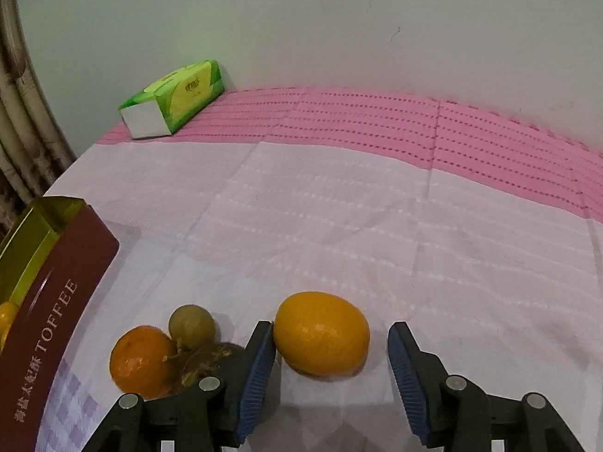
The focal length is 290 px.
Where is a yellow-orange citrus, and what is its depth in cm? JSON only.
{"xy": [322, 340], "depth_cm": 10.3}
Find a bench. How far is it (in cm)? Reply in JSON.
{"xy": [380, 201], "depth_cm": 18.5}
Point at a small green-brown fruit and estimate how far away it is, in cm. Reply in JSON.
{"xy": [192, 326], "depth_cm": 12.0}
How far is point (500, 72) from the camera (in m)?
0.221
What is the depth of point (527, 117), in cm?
24.3
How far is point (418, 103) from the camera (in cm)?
27.1
